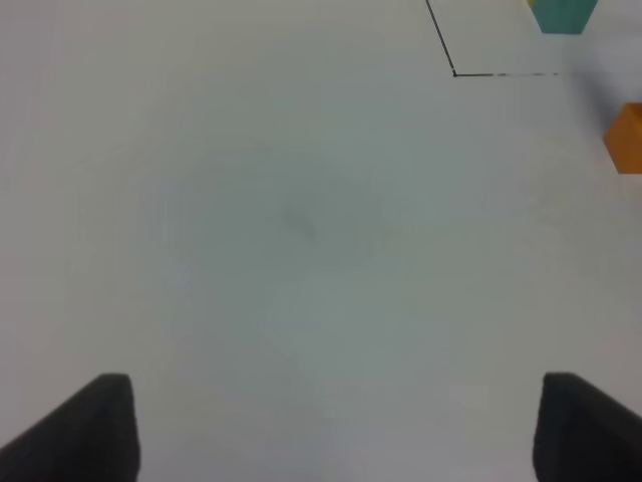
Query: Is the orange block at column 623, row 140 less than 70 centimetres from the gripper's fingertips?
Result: Yes.
